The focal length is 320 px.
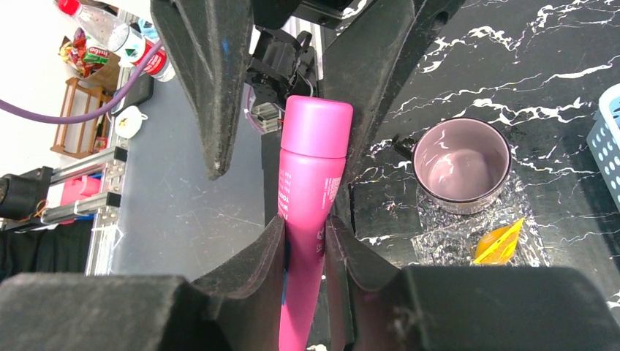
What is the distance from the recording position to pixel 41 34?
205.8cm

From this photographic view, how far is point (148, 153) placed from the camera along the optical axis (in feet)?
2.264

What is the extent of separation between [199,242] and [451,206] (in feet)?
1.370

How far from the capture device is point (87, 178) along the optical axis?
757mm

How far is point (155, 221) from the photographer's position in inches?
24.39

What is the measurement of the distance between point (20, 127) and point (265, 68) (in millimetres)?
2305

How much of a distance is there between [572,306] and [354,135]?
4.49 inches

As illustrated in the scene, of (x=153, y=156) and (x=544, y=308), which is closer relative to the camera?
(x=544, y=308)

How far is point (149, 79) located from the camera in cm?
74.0

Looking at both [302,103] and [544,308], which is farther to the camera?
[302,103]

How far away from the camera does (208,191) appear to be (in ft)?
1.890

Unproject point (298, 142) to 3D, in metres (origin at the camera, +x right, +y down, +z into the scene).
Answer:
(-0.005, -0.015, 0.127)

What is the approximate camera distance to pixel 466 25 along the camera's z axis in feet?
1.438

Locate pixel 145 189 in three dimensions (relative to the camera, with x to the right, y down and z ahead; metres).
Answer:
(-0.345, 0.021, 0.660)

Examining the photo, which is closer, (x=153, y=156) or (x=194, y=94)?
(x=194, y=94)

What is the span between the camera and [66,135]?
2162 millimetres

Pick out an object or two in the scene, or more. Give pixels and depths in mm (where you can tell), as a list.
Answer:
- purple cup [462,162]: 382 mm
- clear glittery tray [453,234]
- yellow tube [501,241]: 225 mm

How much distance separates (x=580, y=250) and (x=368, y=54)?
333 mm
